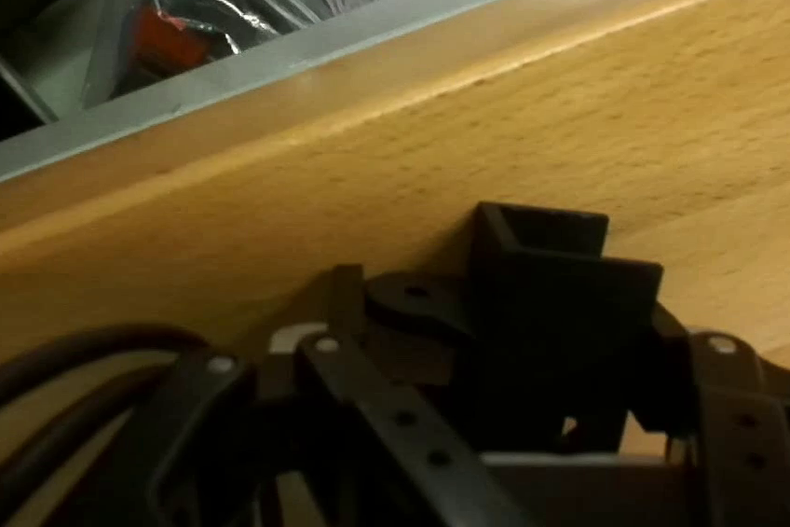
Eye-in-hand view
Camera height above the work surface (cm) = 13.6
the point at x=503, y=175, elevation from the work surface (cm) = 0.0
